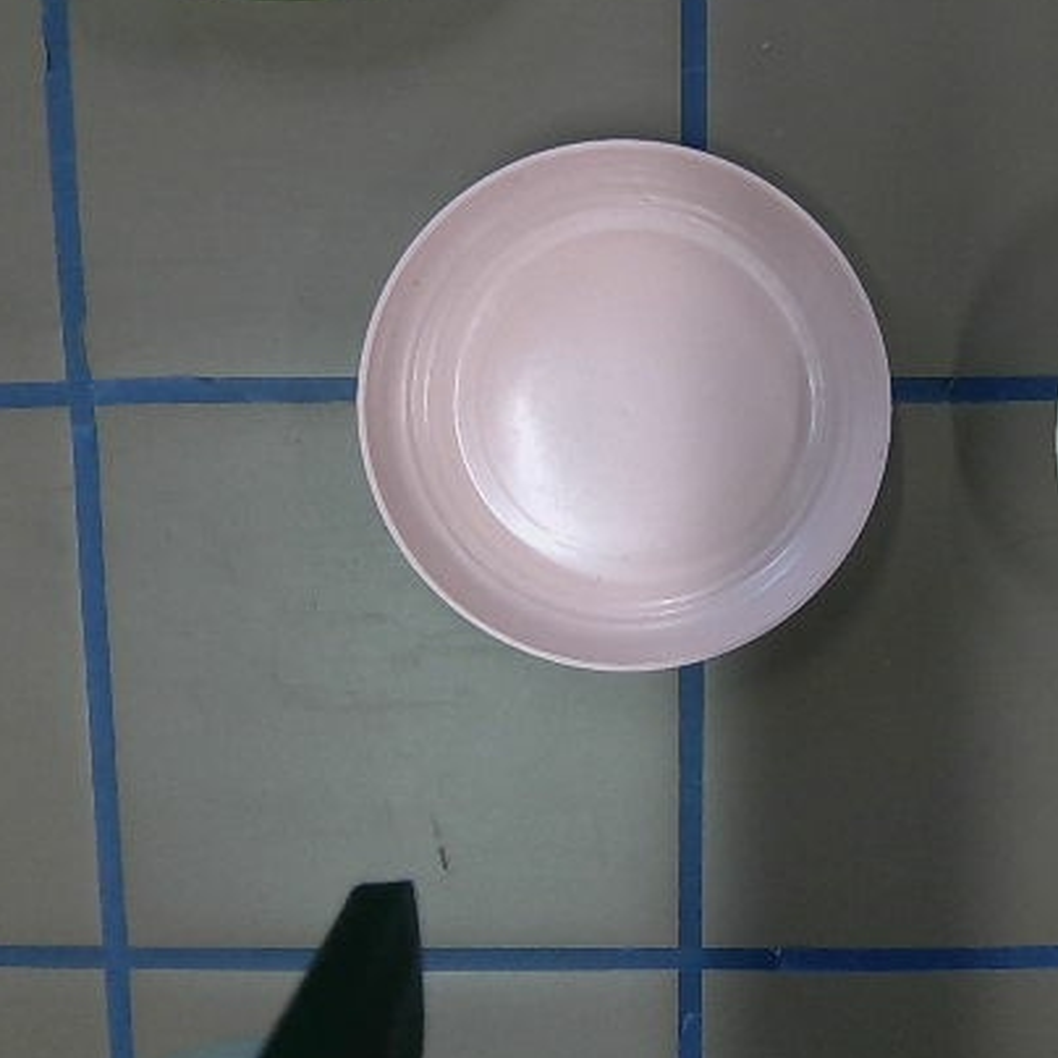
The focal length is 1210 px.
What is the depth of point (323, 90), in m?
0.47
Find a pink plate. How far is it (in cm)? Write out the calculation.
Pixel: (624, 399)
Endpoints: (360, 405), (889, 405)
Apparent size = 889 - 360 = 529 px
True size ≈ 20.1 cm
Distance = focal length * true size / apparent size = 1210 * 20.1 / 529 = 46.0 cm
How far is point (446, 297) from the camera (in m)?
0.47
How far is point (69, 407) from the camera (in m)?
0.48
